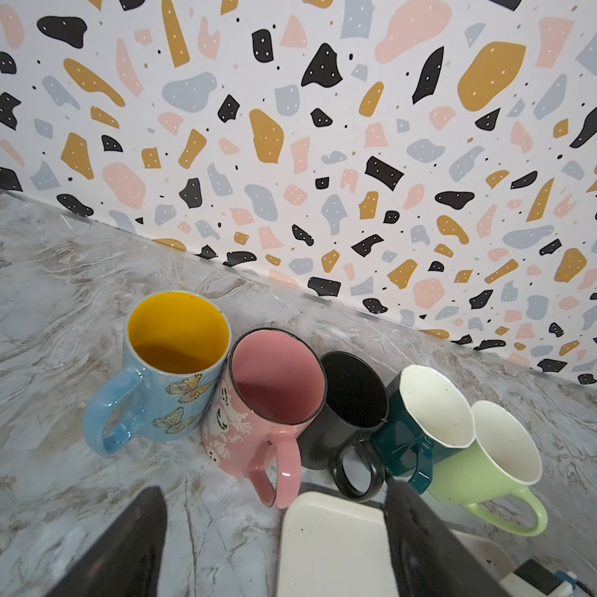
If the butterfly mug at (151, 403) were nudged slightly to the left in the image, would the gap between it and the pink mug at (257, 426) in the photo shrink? no
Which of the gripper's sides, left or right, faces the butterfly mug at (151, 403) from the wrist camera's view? left
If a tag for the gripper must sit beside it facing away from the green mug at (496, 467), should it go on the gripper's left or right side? left
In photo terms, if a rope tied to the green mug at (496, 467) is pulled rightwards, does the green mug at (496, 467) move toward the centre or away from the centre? away from the centre
